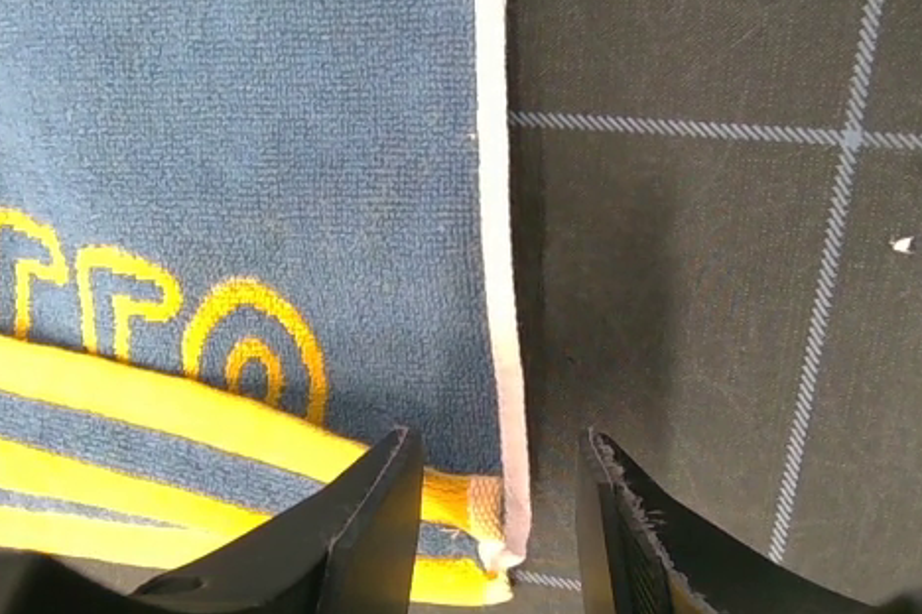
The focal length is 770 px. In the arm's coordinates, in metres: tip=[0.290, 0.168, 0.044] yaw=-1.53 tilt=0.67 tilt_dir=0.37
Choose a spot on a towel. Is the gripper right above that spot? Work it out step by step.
Towel: at (172, 126)
Where the gripper would land: (522, 418)
Offset right in the image ≈ -0.079 m
Offset up in the image ≈ 0.062 m
Image right, in the arm's axes = (cos(yaw), sin(yaw)) = (cos(-1.53), sin(-1.53)) = (0.041, -0.999)
Image up, in the arm's axes = (-sin(yaw), cos(yaw)) = (0.999, 0.041)
Move = offset right × image right + offset up × image up = -0.079 × (0.041, -0.999) + 0.062 × (0.999, 0.041) = (0.059, 0.081) m
New position = tip + move = (0.290, 0.168) + (0.059, 0.081) = (0.349, 0.249) m
Distance to move = √(0.059² + 0.081²) = 0.100 m
Lined up (within 0.02 m)? 0.100 ≥ 0.02, so no
